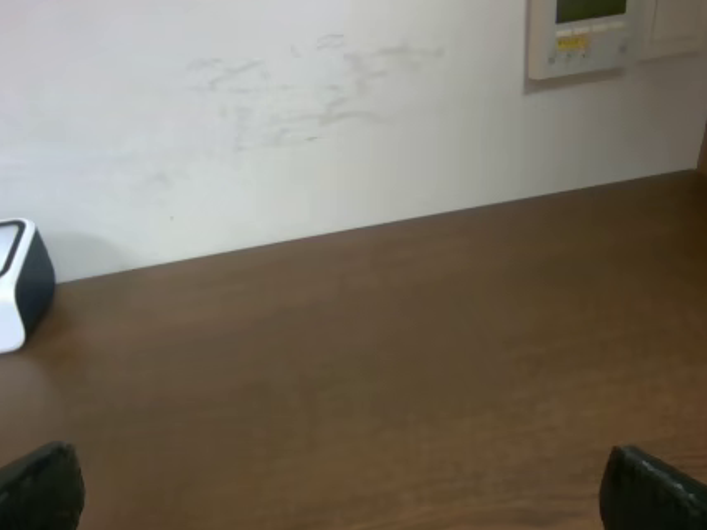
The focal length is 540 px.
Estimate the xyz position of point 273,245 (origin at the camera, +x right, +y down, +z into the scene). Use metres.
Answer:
(-0.095, -0.023, 0.630)

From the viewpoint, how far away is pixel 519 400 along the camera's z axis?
0.36 metres

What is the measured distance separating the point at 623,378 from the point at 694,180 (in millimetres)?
426

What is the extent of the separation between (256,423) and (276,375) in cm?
5.1

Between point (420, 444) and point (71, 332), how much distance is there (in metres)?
0.35

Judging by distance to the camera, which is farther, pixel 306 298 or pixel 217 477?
pixel 306 298

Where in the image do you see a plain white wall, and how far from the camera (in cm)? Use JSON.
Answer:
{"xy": [228, 93], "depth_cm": 55.2}

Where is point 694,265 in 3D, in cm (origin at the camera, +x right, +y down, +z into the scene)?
(30.9, 0.0, 49.1)

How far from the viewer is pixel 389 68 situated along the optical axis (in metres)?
0.57

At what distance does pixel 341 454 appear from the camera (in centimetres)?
33.1

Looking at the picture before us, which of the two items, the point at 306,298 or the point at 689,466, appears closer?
the point at 689,466

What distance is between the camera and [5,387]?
431mm

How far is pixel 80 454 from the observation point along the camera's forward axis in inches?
13.84

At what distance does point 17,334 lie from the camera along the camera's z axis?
0.47 meters

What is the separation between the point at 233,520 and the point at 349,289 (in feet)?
0.85

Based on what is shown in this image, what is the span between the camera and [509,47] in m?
0.59

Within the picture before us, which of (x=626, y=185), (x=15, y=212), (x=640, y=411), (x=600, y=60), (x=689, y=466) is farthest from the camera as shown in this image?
(x=626, y=185)

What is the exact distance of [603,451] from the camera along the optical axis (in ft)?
1.02
